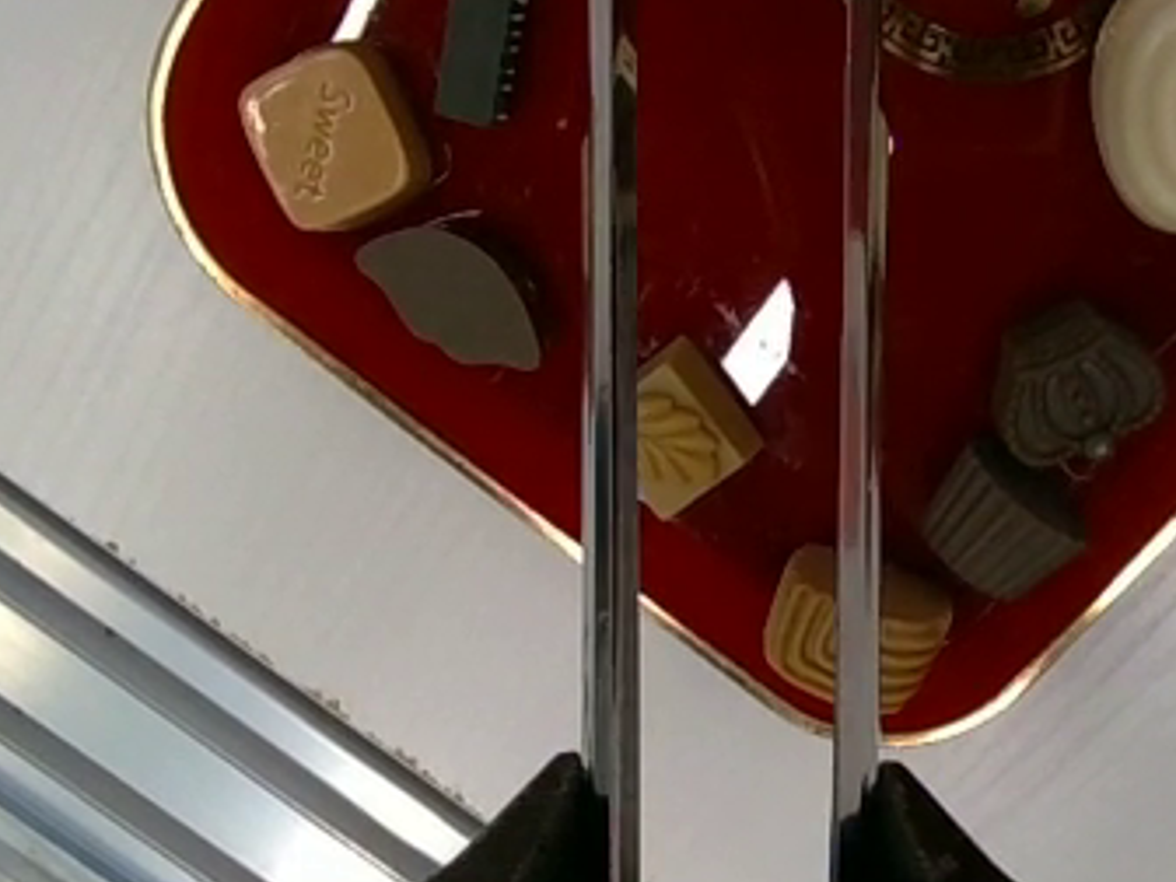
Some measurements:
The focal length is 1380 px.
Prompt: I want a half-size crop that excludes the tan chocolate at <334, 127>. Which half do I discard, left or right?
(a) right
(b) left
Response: b

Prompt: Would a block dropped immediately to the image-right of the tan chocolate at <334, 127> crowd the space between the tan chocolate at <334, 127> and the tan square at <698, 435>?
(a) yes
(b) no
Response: a

